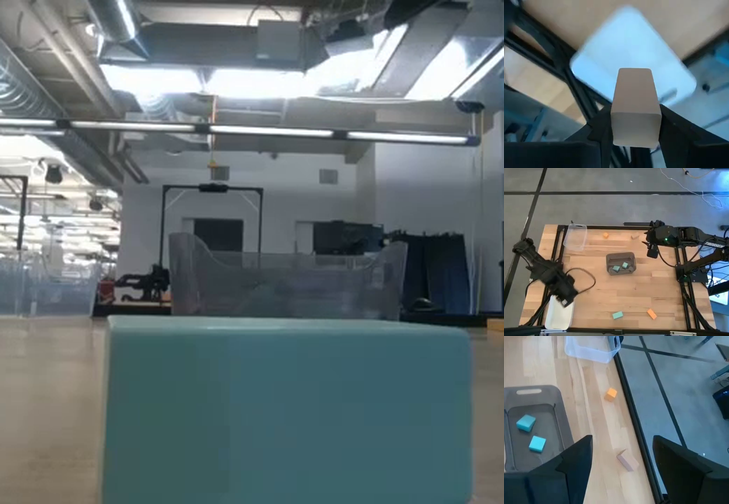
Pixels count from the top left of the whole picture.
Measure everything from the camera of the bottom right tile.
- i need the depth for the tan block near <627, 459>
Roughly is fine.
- 0.5 m
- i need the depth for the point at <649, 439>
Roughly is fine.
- 1.7 m
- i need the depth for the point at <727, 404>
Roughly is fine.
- 2.5 m
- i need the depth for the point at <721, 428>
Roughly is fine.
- 2.4 m
